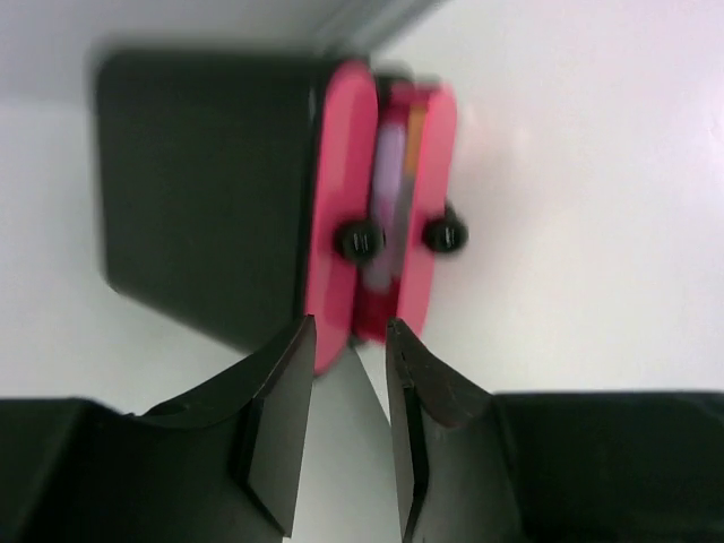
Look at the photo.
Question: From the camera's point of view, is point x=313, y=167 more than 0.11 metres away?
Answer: Yes.

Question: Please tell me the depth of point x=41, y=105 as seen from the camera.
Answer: 0.370 metres.

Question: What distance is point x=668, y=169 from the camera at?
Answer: 0.290 metres.

